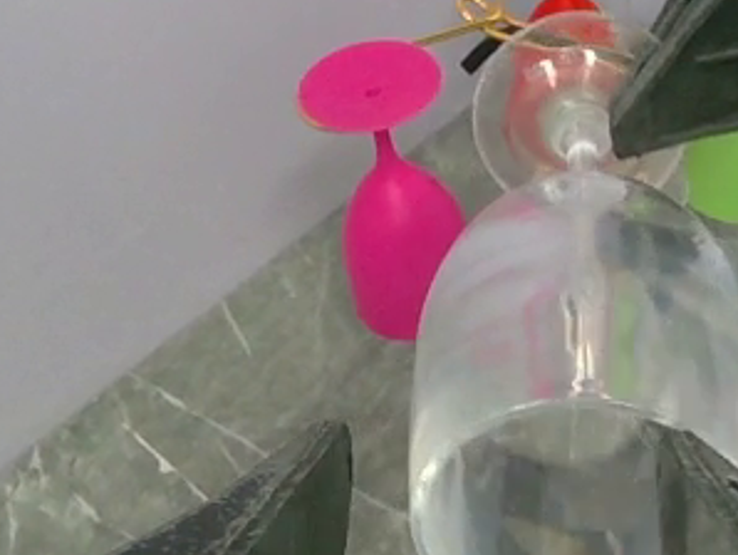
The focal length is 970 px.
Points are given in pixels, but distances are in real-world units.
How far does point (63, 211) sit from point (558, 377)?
549 millimetres

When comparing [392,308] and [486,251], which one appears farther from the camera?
[392,308]

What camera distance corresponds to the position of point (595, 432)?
19.2 cm

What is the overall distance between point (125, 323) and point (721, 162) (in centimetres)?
44.8

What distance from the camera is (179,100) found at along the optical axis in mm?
690

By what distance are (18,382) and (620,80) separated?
54.3 cm

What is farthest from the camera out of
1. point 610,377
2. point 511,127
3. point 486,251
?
point 511,127

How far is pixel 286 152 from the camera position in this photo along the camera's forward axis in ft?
2.59

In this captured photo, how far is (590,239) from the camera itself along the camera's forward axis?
19.9 centimetres

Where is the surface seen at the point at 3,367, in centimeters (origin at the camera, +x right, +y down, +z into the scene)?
(-24.6, 6.3, 69.8)

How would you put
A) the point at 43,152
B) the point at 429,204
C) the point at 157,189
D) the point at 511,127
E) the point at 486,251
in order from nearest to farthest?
the point at 486,251
the point at 511,127
the point at 429,204
the point at 43,152
the point at 157,189

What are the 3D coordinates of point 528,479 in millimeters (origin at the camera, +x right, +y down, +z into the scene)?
(33, 42, 199)

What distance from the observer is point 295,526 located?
11.7 centimetres

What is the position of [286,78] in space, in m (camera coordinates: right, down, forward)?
(-0.059, -0.148, 0.749)

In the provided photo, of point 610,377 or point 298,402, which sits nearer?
point 610,377

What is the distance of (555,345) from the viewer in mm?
180

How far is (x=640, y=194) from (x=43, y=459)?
2.046 feet

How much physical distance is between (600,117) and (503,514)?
0.479 ft

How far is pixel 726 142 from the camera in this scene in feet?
1.96

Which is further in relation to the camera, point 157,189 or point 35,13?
point 157,189

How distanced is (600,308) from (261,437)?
1.857 ft

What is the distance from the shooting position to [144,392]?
0.77 meters

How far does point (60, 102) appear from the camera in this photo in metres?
0.63
